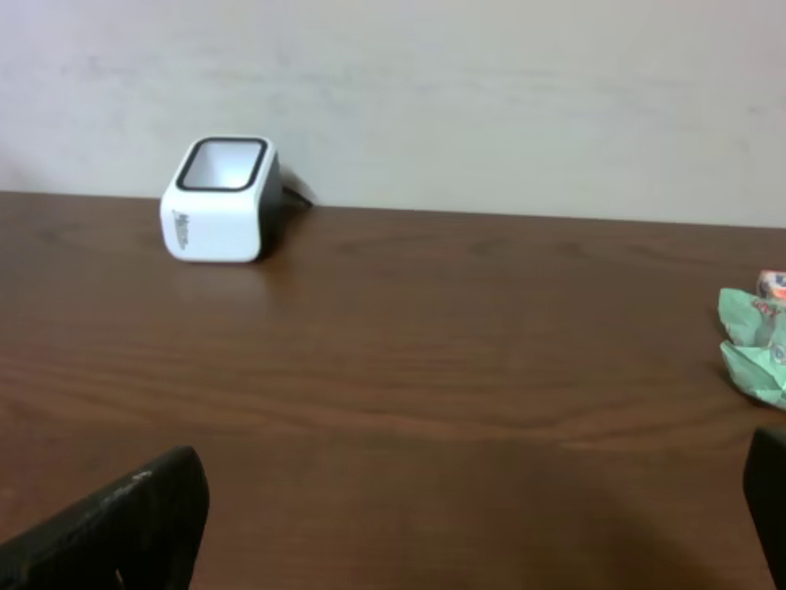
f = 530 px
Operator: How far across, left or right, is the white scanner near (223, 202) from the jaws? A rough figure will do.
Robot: 214mm left
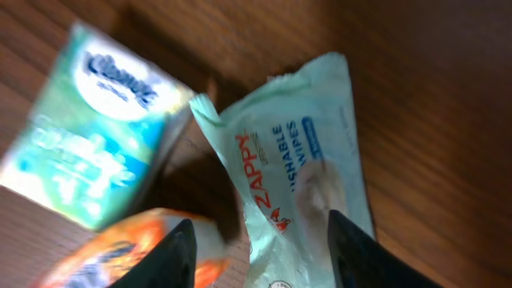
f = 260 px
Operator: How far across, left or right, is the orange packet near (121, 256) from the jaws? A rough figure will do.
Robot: 47mm left
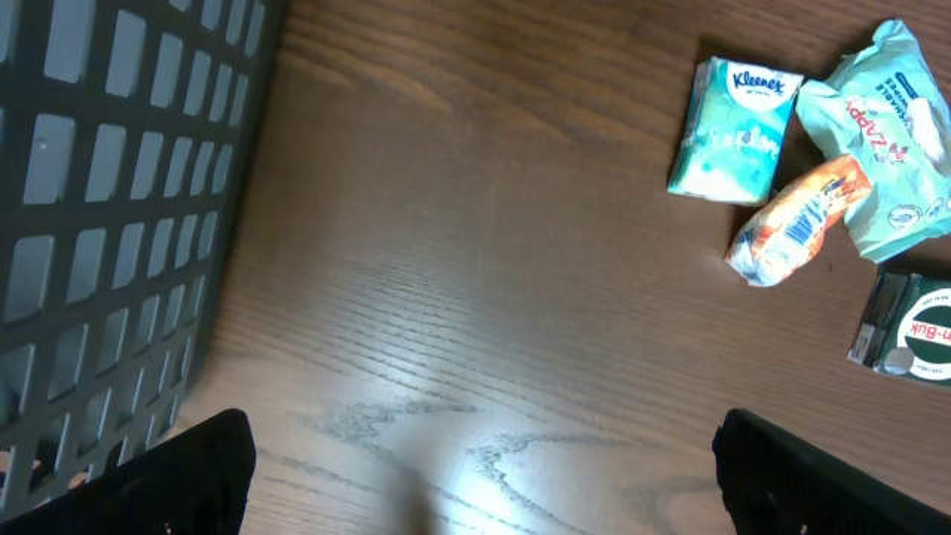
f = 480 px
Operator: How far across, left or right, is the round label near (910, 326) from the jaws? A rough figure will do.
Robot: 253mm right
